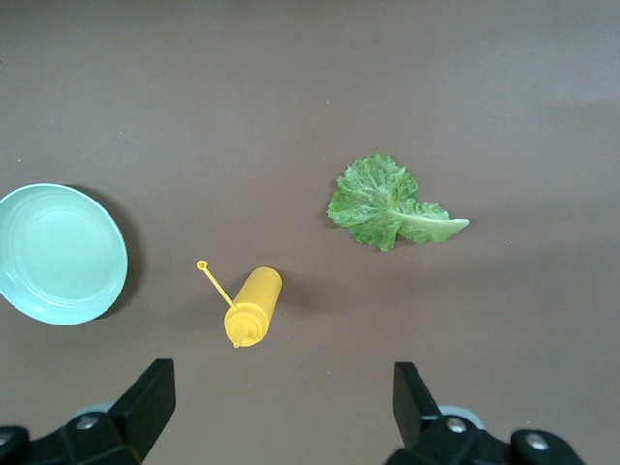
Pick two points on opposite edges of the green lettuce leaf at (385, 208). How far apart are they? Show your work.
True size ≈ 14.0 cm
Opposite edges: (344, 173), (426, 242)
Apparent size = sqrt((426 - 344)^2 + (242 - 173)^2) = 107 px
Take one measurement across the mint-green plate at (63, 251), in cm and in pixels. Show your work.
True size ≈ 19.6 cm
Opposite edges: (63, 186), (63, 324)
Apparent size = 324 - 186 = 138 px
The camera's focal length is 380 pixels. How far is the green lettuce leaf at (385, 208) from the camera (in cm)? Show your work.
Depth = focal length * true size / apparent size = 380 * 14.0 / 107 = 49.7 cm
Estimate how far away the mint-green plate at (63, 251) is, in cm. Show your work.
Depth = focal length * true size / apparent size = 380 * 19.6 / 138 = 54.0 cm
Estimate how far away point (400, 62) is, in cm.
47.0
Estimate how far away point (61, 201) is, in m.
0.506
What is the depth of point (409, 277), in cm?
52.3
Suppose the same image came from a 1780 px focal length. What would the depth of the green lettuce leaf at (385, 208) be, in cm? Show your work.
Depth = focal length * true size / apparent size = 1780 * 14.0 / 107 = 232.9 cm
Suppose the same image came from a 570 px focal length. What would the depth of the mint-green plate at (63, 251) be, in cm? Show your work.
Depth = focal length * true size / apparent size = 570 * 19.6 / 138 = 81.0 cm
